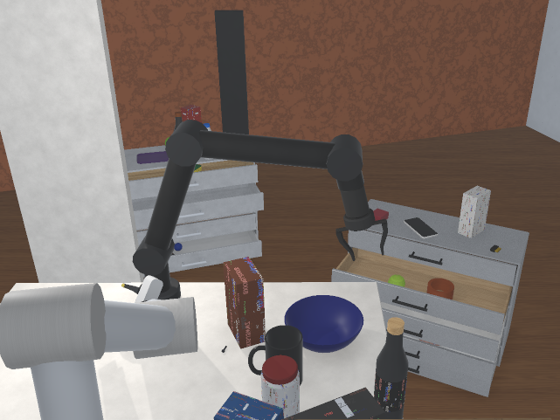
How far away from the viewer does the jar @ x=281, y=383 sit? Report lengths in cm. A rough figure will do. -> Approximately 106 cm
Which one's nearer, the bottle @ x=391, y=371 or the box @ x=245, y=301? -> The bottle
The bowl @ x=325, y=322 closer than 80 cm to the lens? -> No
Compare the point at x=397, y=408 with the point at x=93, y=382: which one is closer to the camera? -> The point at x=93, y=382
